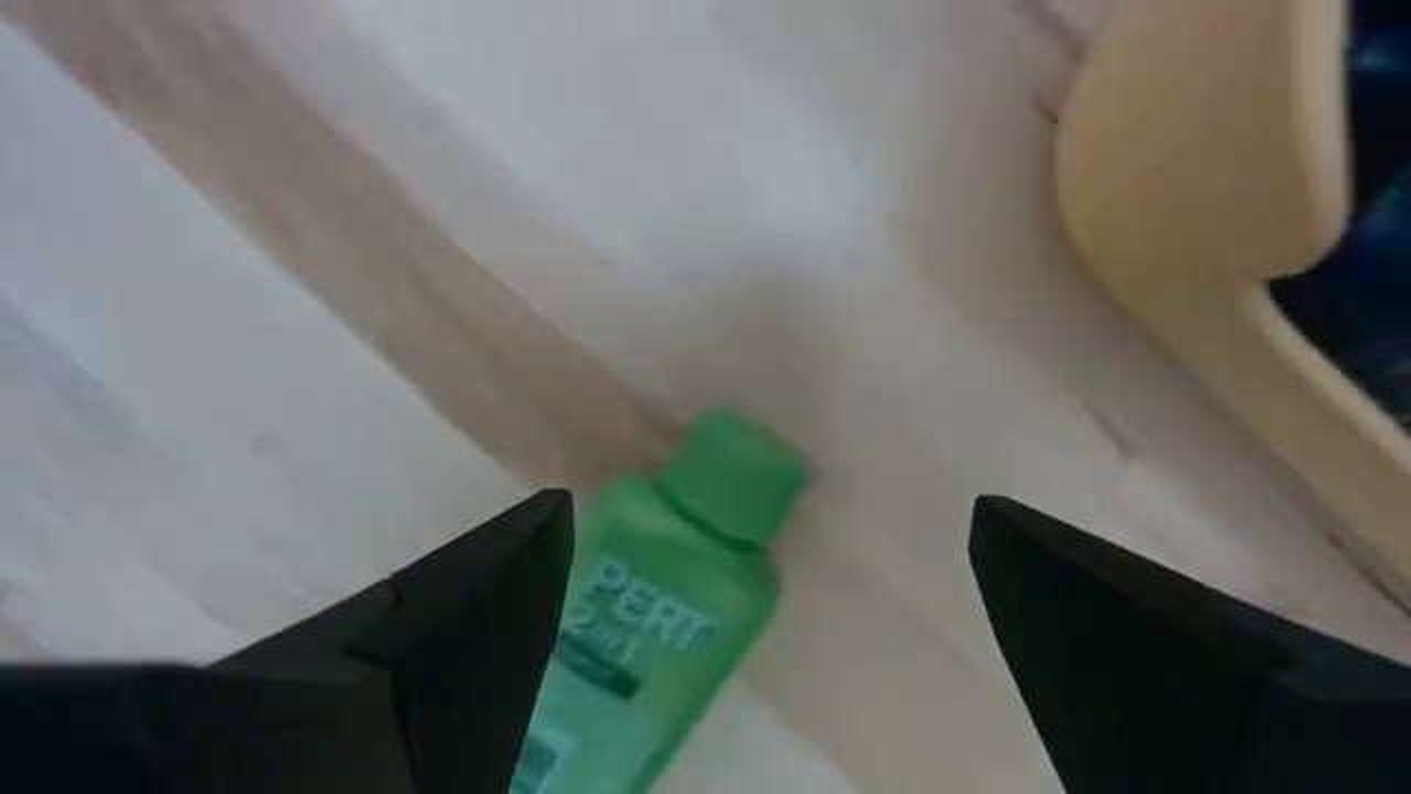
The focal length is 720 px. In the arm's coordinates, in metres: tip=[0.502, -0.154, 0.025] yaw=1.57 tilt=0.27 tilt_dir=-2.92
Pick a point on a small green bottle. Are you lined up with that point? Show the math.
Small green bottle: at (664, 596)
Going straight down, the gripper lands at: (774, 501)
Error right in the image ≈ -0.018 m
Error up in the image ≈ -0.014 m
Image right, in the arm's axes = (cos(yaw), sin(yaw)) = (cos(1.57), sin(1.57)) = (0.001, 1.000)
Image up, in the arm's axes = (-sin(yaw), cos(yaw)) = (-1.000, 0.001)
Move = error right × image right + error up × image up = -0.018 × (0.001, 1.000) + (-0.014) × (-1.000, 0.001) = (0.014, -0.018) m
Goal = tip + move = (0.502, -0.154) + (0.014, -0.018) = (0.516, -0.172) m
Distance to move = √(0.014² + (-0.018)²) = 0.023 m
Lined up (within 0.02 m)? 0.023 ≥ 0.02, so no
